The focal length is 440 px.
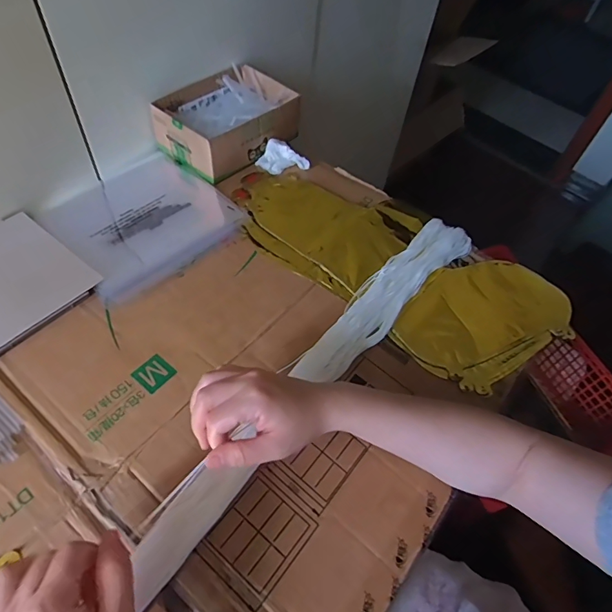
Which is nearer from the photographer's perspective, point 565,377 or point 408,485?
point 408,485

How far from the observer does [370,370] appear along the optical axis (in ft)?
1.569

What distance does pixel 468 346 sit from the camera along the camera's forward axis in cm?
52.0

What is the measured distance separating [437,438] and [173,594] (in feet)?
0.811

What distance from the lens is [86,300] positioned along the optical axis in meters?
0.492

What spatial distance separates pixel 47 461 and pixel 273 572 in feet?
0.719

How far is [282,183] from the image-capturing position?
2.075 feet

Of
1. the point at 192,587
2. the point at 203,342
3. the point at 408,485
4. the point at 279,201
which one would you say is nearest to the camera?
the point at 192,587

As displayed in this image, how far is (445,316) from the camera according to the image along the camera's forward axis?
536mm

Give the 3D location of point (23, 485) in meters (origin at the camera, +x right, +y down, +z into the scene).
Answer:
(-0.241, 0.153, 0.377)

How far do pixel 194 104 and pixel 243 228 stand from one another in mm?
241

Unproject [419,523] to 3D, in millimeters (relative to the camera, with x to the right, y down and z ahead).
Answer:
(103, 198, 401)

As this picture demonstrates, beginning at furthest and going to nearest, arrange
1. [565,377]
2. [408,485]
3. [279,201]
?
[565,377] > [279,201] > [408,485]

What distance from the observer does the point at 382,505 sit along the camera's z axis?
1.329 feet

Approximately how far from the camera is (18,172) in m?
0.564

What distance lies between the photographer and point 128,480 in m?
0.385

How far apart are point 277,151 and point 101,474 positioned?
48.4 centimetres

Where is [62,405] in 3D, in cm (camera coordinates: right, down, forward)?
(-23.1, 9.4, 42.0)

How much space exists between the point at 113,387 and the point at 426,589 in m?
0.403

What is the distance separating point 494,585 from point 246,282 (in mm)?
487

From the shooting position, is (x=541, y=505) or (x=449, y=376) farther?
(x=449, y=376)

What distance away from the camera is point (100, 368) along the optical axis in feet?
1.463

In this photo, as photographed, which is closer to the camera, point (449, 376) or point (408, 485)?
point (408, 485)
